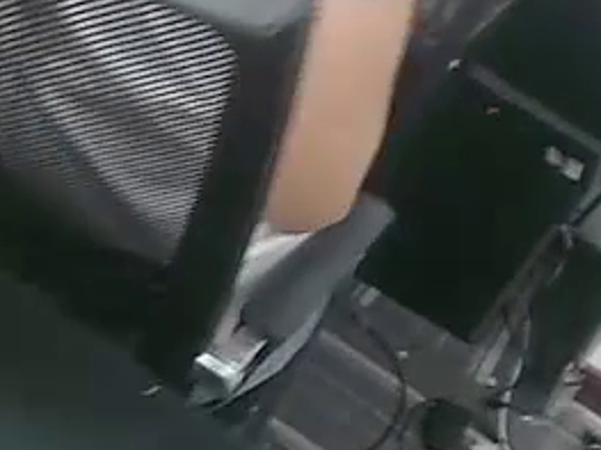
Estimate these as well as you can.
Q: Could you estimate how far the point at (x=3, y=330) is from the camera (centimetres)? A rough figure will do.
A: 45
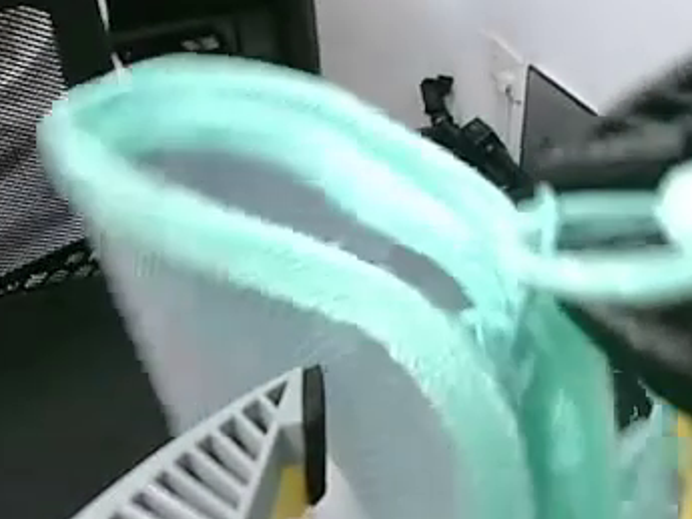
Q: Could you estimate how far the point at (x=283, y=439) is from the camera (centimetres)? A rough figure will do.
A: 11
